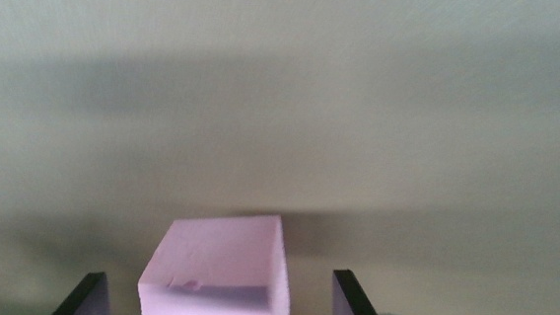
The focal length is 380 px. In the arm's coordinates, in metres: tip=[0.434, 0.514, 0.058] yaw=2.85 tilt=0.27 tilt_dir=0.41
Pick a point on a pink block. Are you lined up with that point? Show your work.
Pink block: at (212, 285)
Where the gripper would land: (221, 275)
Offset right in the picture: about -0.002 m
Offset up in the picture: about 0.002 m
Picture right, in the arm's axes = (cos(yaw), sin(yaw)) = (cos(2.85), sin(2.85)) = (-0.958, 0.287)
Picture up, in the arm's axes = (-sin(yaw), cos(yaw)) = (-0.287, -0.958)
Move = offset right * picture right + offset up * picture up = -0.002 * (-0.958, 0.287) + 0.002 * (-0.287, -0.958) = (0.001, -0.002) m
Target = tip + move = (0.434, 0.514) + (0.001, -0.002) = (0.435, 0.512) m
Length of the move = sqrt(0.001^2 + (-0.002)^2) = 0.002 m
Lined up (within 0.02 m)? 0.002 < 0.02, so yes
